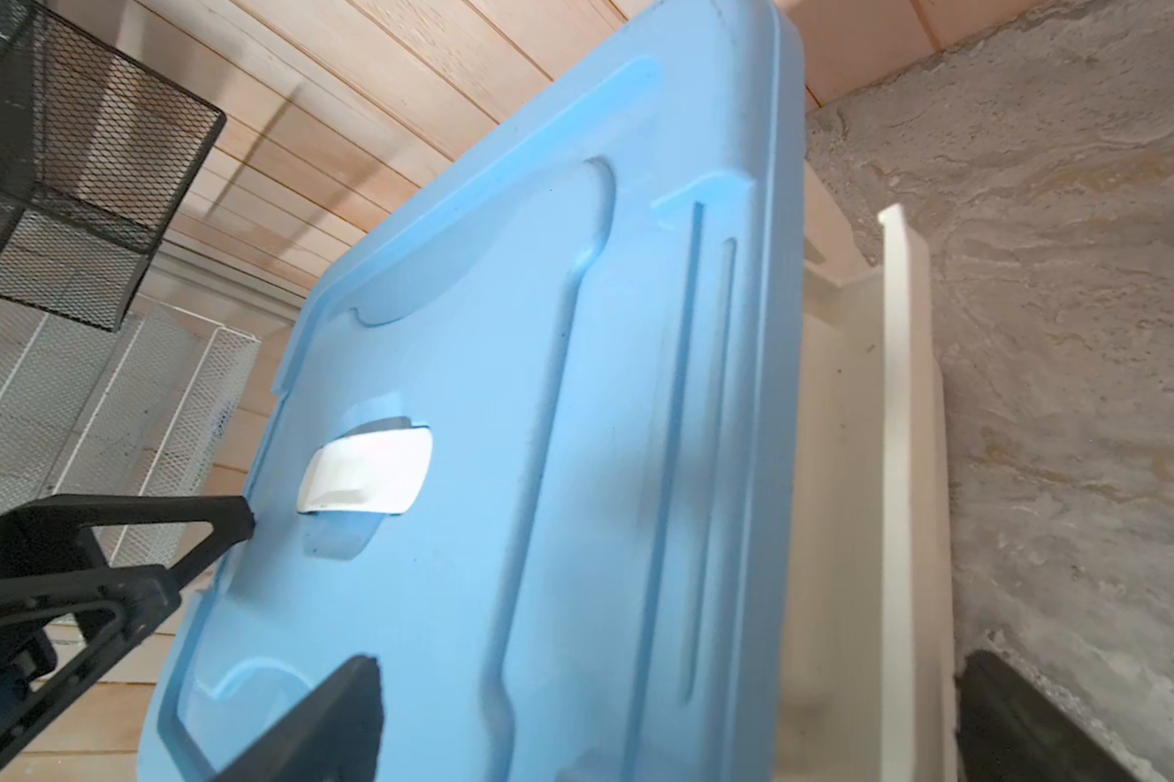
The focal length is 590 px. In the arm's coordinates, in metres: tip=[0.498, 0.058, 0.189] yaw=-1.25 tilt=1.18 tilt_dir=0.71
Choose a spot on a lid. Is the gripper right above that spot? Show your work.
Lid: pixel (564, 316)
Going straight down, the gripper lands at: (660, 686)
Error right in the picture ≈ -0.026 m
Error up in the picture ≈ 0.076 m
Picture right, in the arm's axes = (cos(yaw), sin(yaw)) = (cos(-1.25), sin(-1.25)) = (0.315, -0.949)
Picture up, in the arm's axes = (-sin(yaw), cos(yaw)) = (0.949, 0.315)
Move = error right × picture right + error up × picture up = -0.026 × (0.315, -0.949) + 0.076 × (0.949, 0.315) = (0.064, 0.049) m
New position = tip + move = (0.498, 0.058) + (0.064, 0.049) = (0.562, 0.107) m
Length of the move = √(0.064² + 0.049²) = 0.081 m
Lined up (within 0.02 m)? 0.081 ≥ 0.02, so no
